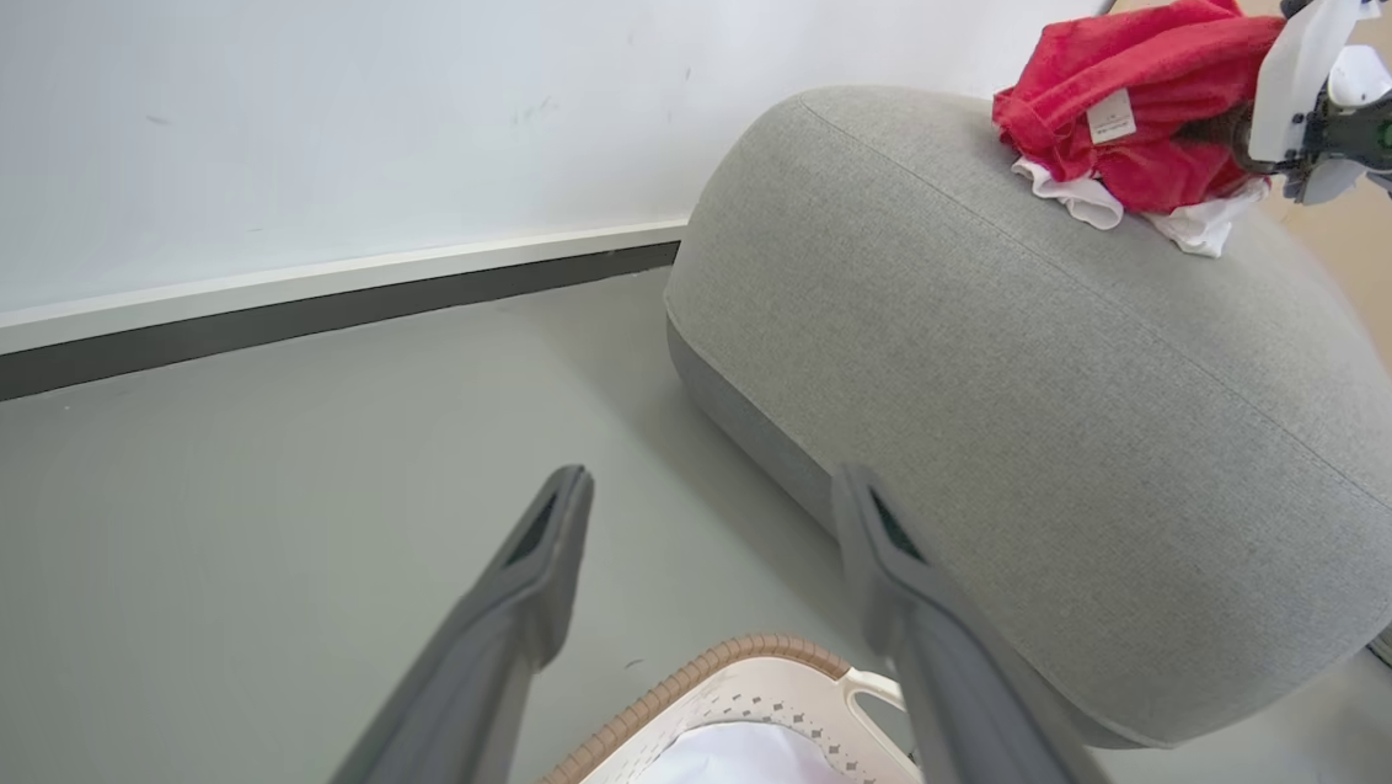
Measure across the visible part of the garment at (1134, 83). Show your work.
True size: about 11.4 cm
Edges: (1111, 192), (1150, 9)
Size in pixels = sqrt((1150 - 1111)^2 + (192 - 9)^2) = 187 px
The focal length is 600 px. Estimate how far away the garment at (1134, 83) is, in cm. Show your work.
Depth = focal length * true size / size in pixels = 600 * 11.4 / 187 = 36.6 cm
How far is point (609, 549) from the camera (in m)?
0.499
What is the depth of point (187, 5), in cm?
33.6
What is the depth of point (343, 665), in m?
0.370
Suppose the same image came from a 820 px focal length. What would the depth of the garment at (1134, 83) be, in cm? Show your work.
Depth = focal length * true size / size in pixels = 820 * 11.4 / 187 = 50.0 cm
